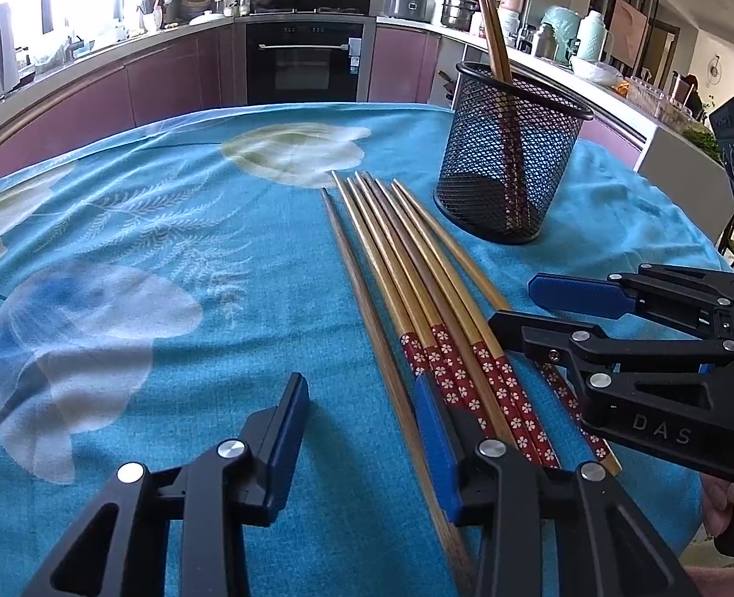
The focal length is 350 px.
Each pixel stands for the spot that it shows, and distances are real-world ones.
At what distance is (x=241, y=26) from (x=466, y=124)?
2.313 m

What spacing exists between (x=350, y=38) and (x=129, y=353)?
7.695 feet

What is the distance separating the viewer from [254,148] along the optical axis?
0.260m

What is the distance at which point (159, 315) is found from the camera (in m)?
0.143

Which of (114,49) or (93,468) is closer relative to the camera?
(93,468)

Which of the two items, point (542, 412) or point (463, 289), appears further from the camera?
point (463, 289)

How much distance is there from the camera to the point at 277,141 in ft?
0.898

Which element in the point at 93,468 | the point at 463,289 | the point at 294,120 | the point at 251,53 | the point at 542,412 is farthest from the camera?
the point at 251,53

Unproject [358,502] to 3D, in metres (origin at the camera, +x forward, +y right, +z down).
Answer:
(0.103, -0.003, 0.069)

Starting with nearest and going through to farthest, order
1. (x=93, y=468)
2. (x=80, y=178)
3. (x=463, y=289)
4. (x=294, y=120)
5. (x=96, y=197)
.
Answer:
(x=93, y=468) < (x=463, y=289) < (x=96, y=197) < (x=80, y=178) < (x=294, y=120)

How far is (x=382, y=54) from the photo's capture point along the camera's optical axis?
73.29 inches

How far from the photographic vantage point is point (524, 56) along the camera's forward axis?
0.840m

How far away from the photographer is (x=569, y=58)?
1093 mm

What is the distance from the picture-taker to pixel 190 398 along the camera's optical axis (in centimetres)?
11.8

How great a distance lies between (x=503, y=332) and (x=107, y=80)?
3.540 feet

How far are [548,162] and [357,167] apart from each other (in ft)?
0.465

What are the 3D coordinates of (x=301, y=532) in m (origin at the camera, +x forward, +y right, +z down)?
(0.093, -0.021, 0.076)

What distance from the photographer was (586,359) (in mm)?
98

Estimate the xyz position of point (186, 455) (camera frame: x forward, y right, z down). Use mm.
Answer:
(104, -64, 56)

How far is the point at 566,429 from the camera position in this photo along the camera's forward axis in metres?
0.126

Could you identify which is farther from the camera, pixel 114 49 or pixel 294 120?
pixel 114 49

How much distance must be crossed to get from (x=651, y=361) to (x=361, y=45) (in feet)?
7.808

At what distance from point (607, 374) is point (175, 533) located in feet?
0.482
